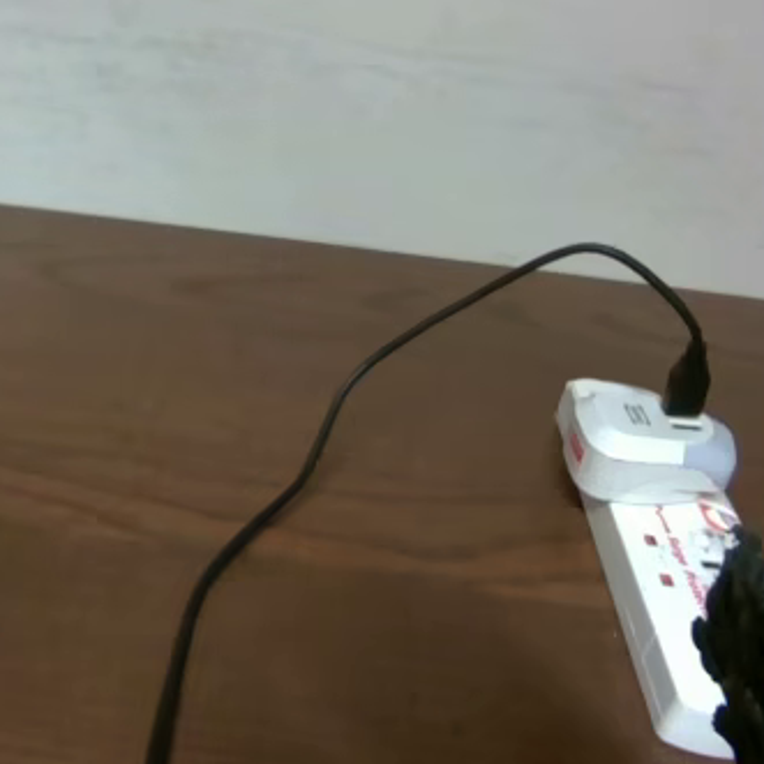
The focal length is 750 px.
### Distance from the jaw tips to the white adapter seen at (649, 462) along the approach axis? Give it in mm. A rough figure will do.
around 205 millimeters

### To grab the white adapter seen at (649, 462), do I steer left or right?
right

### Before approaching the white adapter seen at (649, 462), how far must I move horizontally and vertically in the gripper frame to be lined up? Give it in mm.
right: 144 millimeters; down: 100 millimeters

